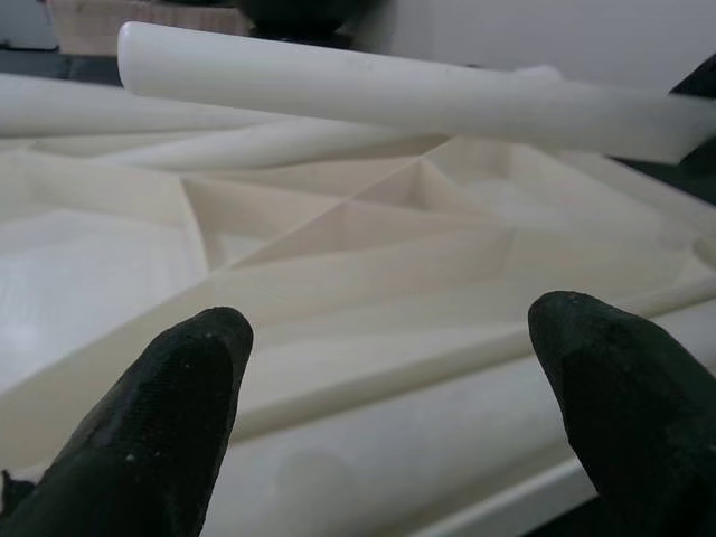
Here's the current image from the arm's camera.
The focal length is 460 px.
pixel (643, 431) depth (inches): 2.5
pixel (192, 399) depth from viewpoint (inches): 2.8
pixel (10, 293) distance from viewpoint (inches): 7.7
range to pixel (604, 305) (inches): 3.3
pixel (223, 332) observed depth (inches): 3.3
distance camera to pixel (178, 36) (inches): 5.8
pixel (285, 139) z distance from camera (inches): 11.3
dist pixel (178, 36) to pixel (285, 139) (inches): 5.5
